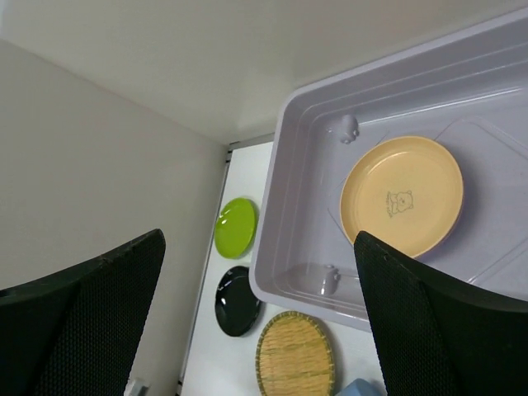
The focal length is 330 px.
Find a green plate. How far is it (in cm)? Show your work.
Pixel: (235, 226)
Edge pixels: (230, 257), (240, 198)
Size in pixels = √((240 − 230)² + (257 − 198)²) = 60 px
Actual size ≈ 14.7 cm
Depth = focal length × actual size / size in pixels = 330 × 14.7 / 60 = 80.8 cm
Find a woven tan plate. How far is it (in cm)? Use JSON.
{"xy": [294, 352], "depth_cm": 58.0}
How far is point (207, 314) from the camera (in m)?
0.795
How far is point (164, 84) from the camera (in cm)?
69.4
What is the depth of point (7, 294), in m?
0.076
